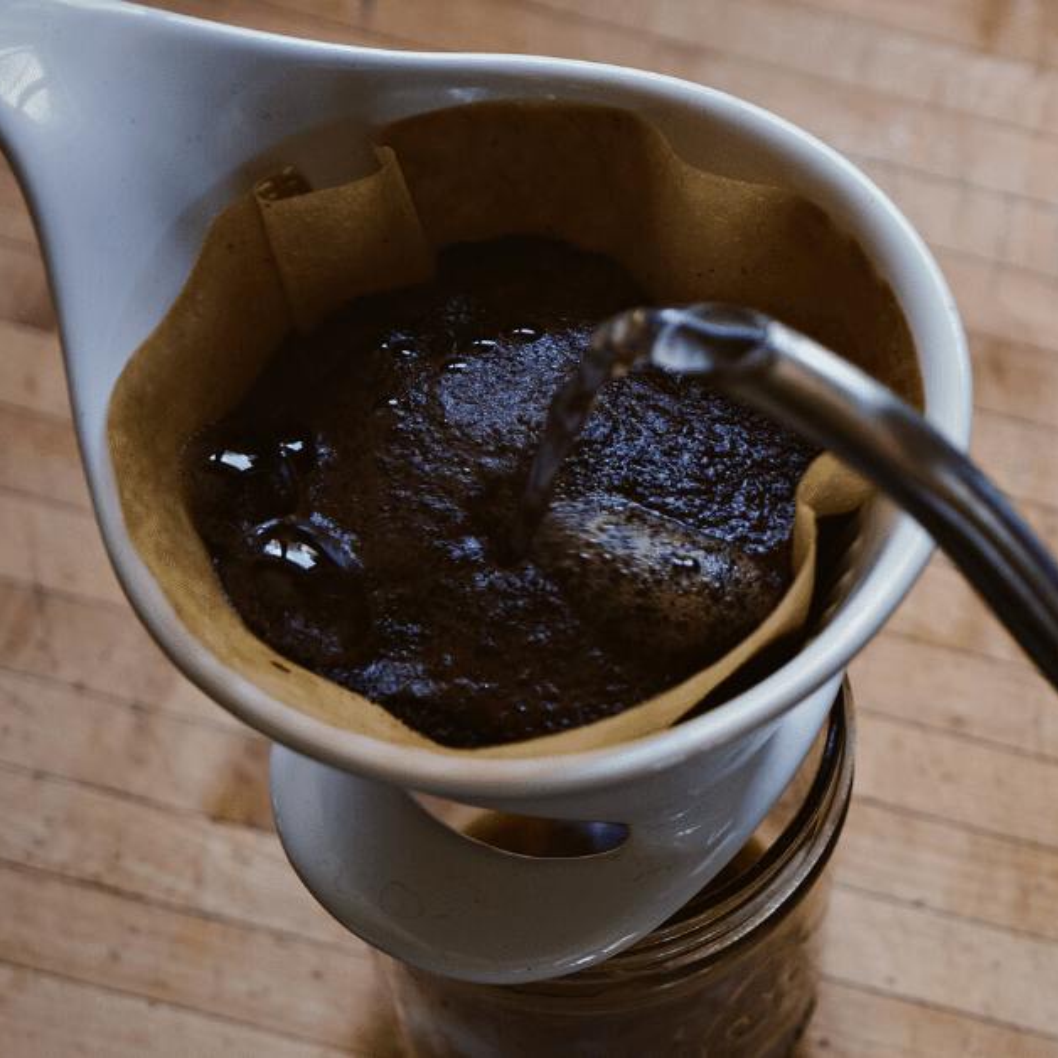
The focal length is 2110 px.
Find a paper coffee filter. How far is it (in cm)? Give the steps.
Pixel: (398, 250)
Edge pixels: (106, 437), (853, 238)
Size in the image = √((853 − 106)² + (437 − 238)²) = 773 px
Physical size ≈ 10.8 cm
Distance = focal length × physical size / size in the image = 2110 × 10.8 / 773 = 29.5 cm
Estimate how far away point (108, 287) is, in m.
0.27
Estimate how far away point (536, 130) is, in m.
0.30
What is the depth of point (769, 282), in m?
0.30
